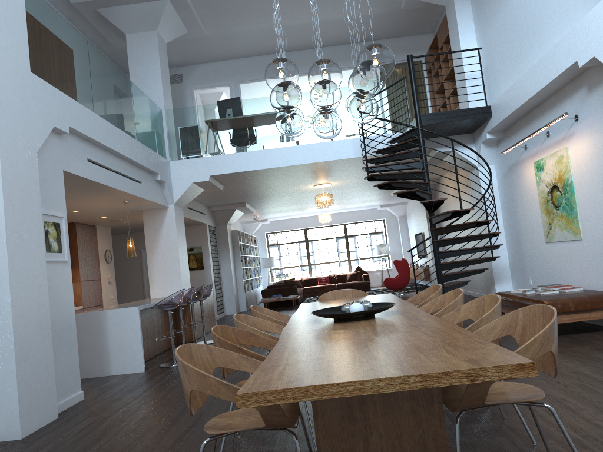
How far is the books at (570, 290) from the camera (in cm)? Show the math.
Endpoints: (558, 291), (583, 289)
Real size ≈ 30.5 cm
Size in the image = √((583 − 558)² + (291 − 289)²) = 25 px
Focal length ≈ 520 px
Depth = focal length × real size / size in the image = 520 × 30.5 / 25 = 634.4 cm
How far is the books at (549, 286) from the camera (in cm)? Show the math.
Endpoints: (537, 286), (565, 286)
Real size ≈ 38.5 cm
Size in the image = 565 − 537 = 28 px
Depth = focal length × real size / size in the image = 520 × 38.5 / 28 = 715.0 cm
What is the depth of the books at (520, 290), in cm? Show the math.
Endpoints: (510, 290), (528, 290)
Real size ≈ 24.1 cm
Size in the image = 528 − 510 = 18 px
Depth = focal length × real size / size in the image = 520 × 24.1 / 18 = 696.2 cm
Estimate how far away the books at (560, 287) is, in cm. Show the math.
Endpoints: (544, 287), (574, 286)
Real size ≈ 38.4 cm
Size in the image = √((574 − 544)² + (287 − 286)²) = 30 px
Depth = focal length × real size / size in the image = 520 × 38.4 / 30 = 665.6 cm
